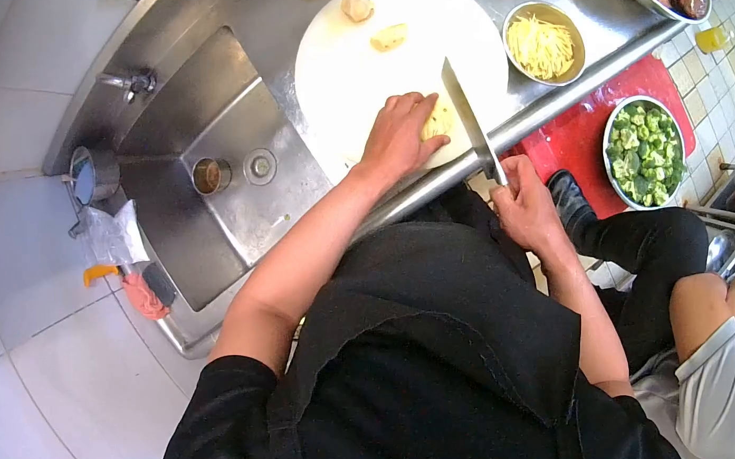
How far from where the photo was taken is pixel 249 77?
2.952 feet

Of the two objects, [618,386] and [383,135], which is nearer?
[618,386]

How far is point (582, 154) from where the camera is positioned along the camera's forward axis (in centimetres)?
76.2

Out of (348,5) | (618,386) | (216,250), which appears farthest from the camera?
(216,250)

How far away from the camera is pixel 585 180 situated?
0.76 meters

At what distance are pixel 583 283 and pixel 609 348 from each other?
0.336 feet

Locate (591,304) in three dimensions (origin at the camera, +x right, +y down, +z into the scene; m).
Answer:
(0.284, 0.102, 0.341)

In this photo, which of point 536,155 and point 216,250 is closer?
point 536,155

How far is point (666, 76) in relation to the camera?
0.64m

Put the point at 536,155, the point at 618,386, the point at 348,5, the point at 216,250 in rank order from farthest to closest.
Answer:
the point at 216,250, the point at 536,155, the point at 348,5, the point at 618,386

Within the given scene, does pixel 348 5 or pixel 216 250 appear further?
pixel 216 250

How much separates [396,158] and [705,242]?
0.55m

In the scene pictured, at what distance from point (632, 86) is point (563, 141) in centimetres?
34.5

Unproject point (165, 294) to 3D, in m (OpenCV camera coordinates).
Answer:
(-0.552, 0.177, 0.745)

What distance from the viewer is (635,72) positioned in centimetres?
67.1

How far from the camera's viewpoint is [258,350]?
0.30m

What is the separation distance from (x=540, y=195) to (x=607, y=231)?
372mm

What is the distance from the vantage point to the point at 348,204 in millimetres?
426

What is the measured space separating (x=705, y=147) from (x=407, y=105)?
1996 millimetres

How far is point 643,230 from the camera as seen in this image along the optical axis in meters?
0.42

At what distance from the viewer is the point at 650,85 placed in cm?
67.3

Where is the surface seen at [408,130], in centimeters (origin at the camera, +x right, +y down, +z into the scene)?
(5.5, -13.8, 43.8)

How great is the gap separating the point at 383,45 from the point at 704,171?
200.5 centimetres
